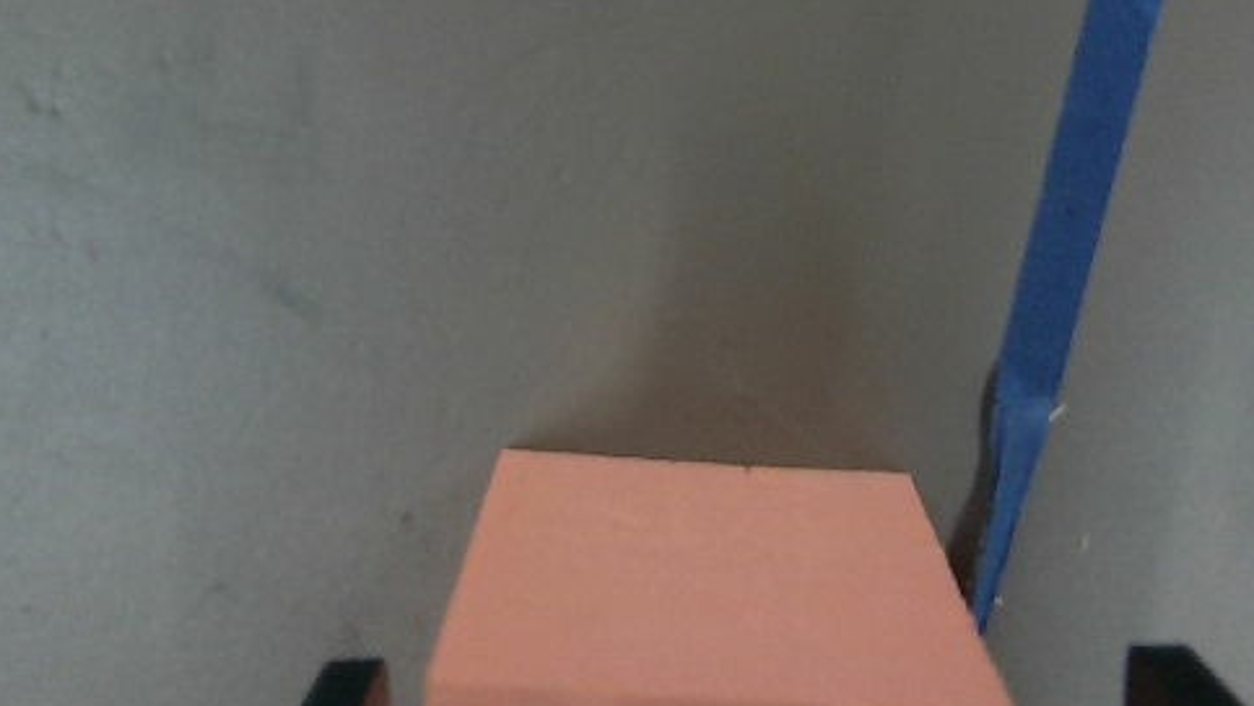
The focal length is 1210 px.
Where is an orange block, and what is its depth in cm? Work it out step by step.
Location: (702, 663)
Endpoints: (434, 656), (987, 656)
Size in pixels = 987 - 434 = 553 px
Actual size ≈ 6.0 cm
Depth = focal length * actual size / size in pixels = 1210 * 6.0 / 553 = 13.1 cm
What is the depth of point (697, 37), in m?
0.166
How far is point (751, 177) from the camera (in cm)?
17.1
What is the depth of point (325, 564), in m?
0.185
